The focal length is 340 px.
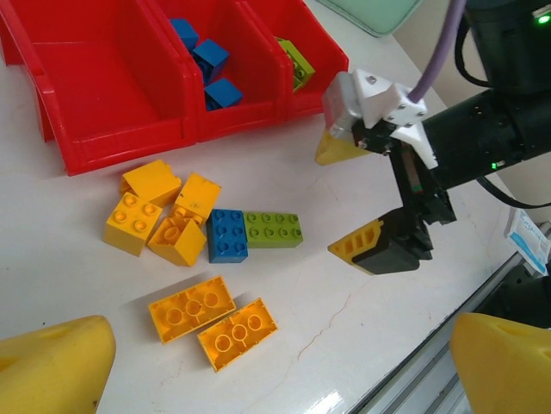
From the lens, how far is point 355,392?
0.318 metres

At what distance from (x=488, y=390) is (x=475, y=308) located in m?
0.443

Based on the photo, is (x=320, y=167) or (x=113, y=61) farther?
(x=320, y=167)

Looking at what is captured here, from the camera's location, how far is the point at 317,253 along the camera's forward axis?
1.224 ft

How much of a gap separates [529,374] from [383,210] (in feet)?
1.330

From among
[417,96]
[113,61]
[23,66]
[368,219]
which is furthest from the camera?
[368,219]

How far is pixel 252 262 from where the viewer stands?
33.1 centimetres

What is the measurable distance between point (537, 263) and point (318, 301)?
1.539 feet

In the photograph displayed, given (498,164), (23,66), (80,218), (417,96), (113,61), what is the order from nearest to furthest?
(417,96), (498,164), (80,218), (23,66), (113,61)

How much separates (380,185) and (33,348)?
1.505 ft

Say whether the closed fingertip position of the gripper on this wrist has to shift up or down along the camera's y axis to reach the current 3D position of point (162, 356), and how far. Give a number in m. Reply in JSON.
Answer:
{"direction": "down", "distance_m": 0.080}

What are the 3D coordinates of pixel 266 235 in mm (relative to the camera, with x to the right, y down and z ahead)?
(-9, 28, 330)

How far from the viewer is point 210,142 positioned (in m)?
0.377

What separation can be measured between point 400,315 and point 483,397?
330mm

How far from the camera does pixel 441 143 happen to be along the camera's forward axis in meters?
0.236

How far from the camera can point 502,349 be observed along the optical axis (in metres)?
0.073

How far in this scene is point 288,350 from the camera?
30.6 cm

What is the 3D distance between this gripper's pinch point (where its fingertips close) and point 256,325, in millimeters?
201

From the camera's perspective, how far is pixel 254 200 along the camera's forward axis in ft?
1.205

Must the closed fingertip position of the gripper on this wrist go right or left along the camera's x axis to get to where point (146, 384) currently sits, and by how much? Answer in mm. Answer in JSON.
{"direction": "left", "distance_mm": 96}

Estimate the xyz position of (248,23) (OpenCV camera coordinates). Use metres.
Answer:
(-0.032, -0.214, 0.394)

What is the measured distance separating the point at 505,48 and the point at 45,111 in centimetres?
31.6

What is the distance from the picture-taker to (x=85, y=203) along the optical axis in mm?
286

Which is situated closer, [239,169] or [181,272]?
[181,272]

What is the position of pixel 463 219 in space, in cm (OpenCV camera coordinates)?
(30.1, 2.1, 53.9)

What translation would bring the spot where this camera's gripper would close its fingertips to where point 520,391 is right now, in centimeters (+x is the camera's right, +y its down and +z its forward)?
(4.8, 0.3, -2.5)

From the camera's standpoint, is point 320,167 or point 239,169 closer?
point 239,169
